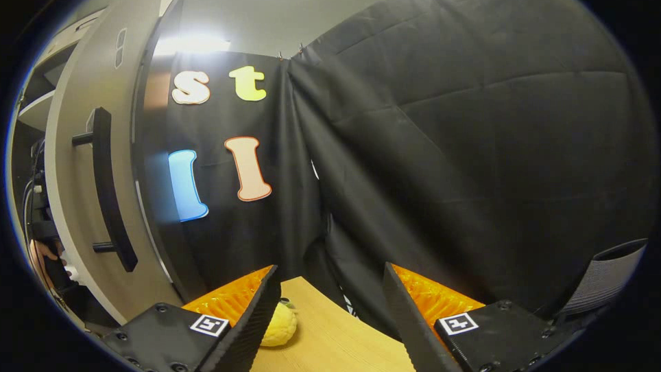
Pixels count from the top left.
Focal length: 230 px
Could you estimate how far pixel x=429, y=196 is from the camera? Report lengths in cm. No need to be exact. Around 59 centimetres.
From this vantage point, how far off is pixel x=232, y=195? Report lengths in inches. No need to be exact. Depth: 31 inches.
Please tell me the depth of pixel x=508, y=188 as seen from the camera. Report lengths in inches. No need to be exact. Maybe 16 inches.
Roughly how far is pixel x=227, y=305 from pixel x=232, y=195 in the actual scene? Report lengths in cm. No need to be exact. Close to 77 centimetres.
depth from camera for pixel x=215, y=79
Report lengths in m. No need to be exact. Roughly 0.83 metres from the viewpoint.
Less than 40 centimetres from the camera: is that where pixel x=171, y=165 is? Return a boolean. false
